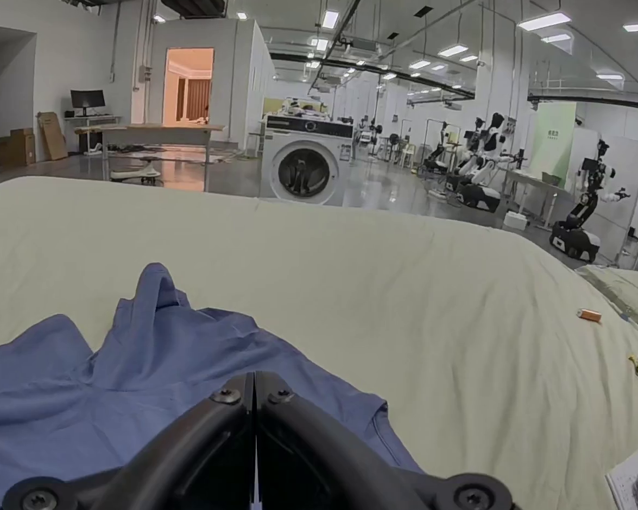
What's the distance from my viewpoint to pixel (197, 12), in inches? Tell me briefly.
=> The z-distance from the camera to pixel (197, 12) is 184.3 in.
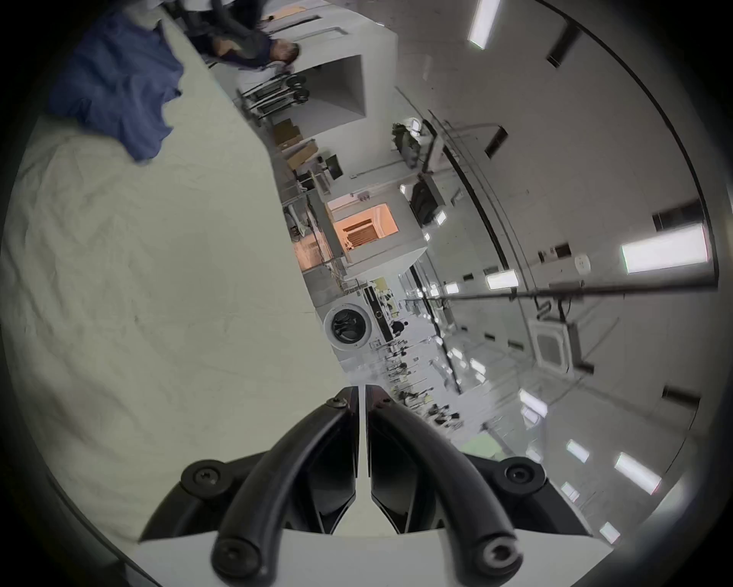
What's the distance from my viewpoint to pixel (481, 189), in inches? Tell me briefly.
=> The z-distance from the camera to pixel (481, 189) is 217.2 in.
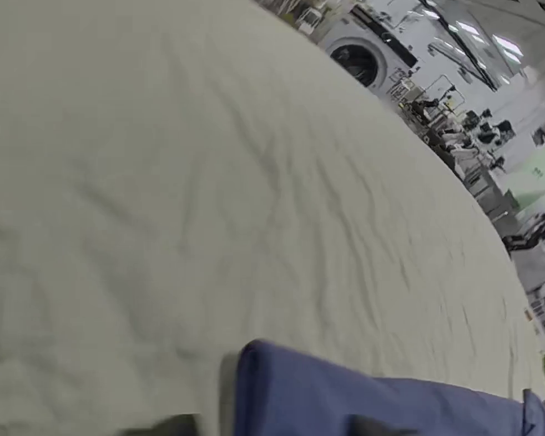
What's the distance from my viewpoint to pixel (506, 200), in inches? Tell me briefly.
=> The z-distance from the camera to pixel (506, 200) is 172.5 in.
